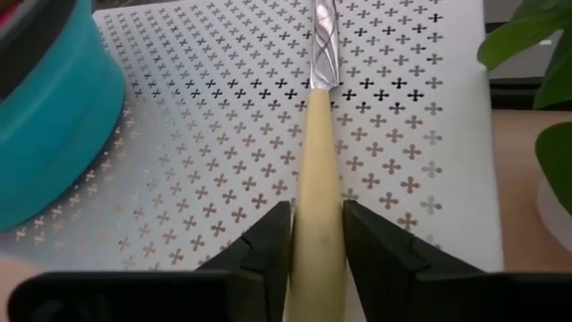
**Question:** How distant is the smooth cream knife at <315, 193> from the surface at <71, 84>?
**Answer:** About 0.118 meters apart.

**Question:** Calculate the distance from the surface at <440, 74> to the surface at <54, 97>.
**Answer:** approx 0.173 meters

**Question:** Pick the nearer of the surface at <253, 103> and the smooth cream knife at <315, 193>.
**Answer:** The smooth cream knife at <315, 193>.

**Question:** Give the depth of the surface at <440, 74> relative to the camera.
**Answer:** 0.136 meters or so.

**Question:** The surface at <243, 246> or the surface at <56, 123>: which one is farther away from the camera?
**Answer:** The surface at <56, 123>.

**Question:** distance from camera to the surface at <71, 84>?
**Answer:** About 0.127 meters from the camera.

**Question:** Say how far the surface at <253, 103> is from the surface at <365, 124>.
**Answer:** Around 0.065 meters.

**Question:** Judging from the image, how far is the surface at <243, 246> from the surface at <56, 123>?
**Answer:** It comes to 0.115 meters.

